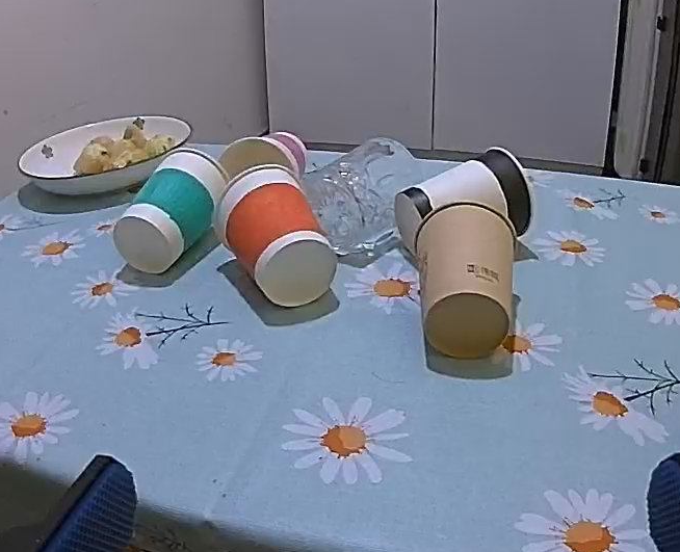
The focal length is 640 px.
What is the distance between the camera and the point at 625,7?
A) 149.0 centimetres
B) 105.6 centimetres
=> A)
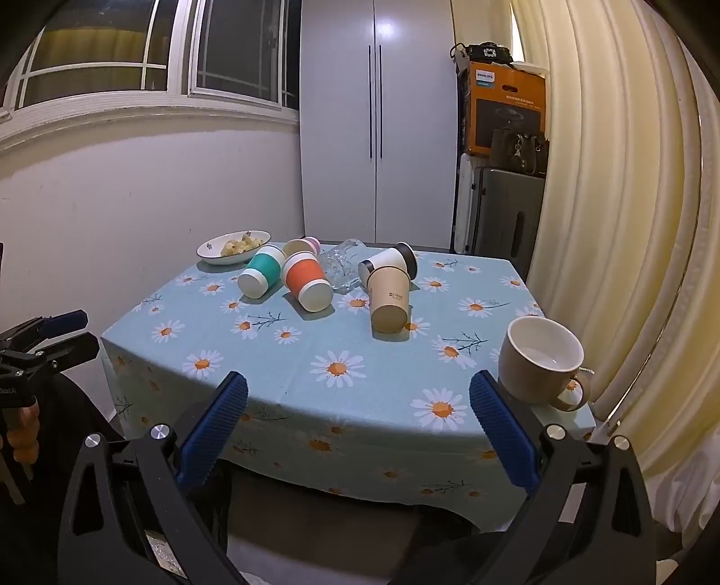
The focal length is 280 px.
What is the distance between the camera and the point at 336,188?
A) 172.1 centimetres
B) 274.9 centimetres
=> A)
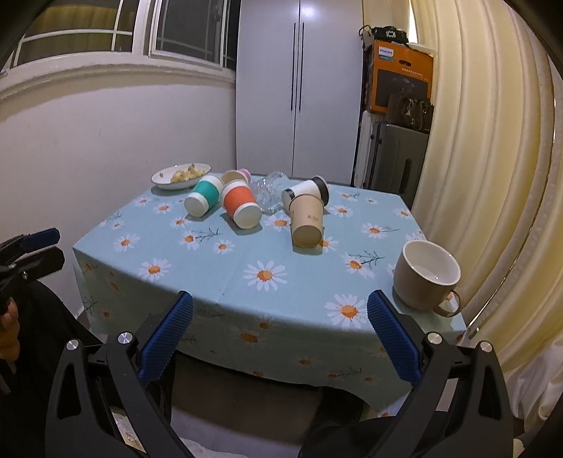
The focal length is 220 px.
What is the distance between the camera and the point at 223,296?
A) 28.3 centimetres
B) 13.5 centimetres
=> A)
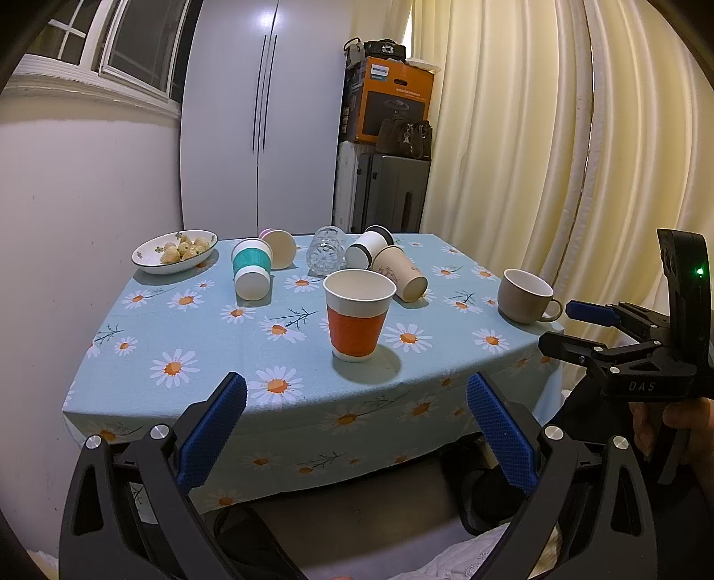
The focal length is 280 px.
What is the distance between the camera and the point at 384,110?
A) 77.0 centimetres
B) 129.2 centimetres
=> B)
